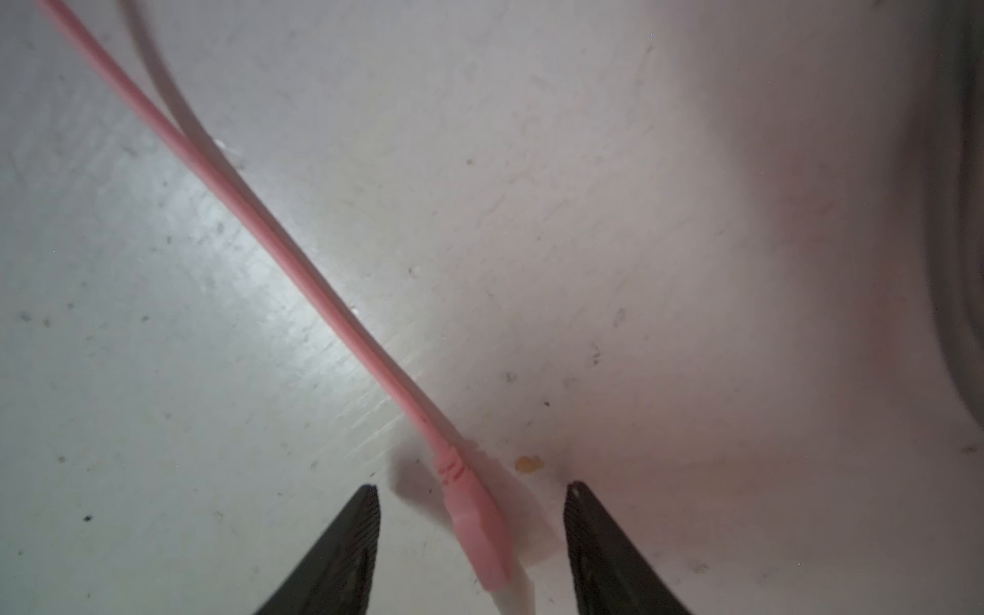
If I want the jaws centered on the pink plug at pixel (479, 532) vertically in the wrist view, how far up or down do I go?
8 mm down
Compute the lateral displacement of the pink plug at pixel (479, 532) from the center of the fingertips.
3 mm to the right
